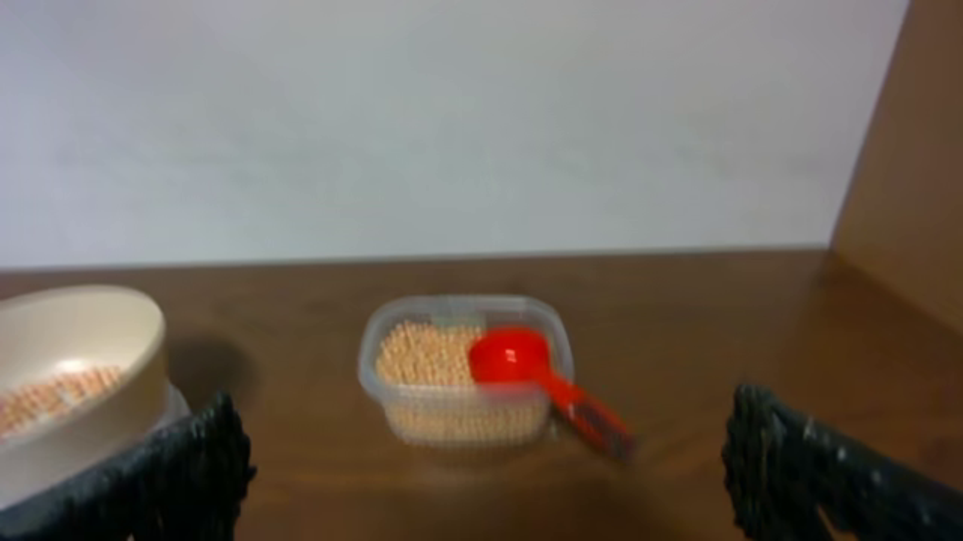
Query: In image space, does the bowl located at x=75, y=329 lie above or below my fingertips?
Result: above
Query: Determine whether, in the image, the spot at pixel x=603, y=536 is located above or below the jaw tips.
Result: below
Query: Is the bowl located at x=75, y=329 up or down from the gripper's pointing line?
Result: down
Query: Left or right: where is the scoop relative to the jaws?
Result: right
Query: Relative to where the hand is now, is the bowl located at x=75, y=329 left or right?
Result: left
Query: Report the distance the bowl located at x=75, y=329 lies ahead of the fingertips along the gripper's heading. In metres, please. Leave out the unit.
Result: 0.250
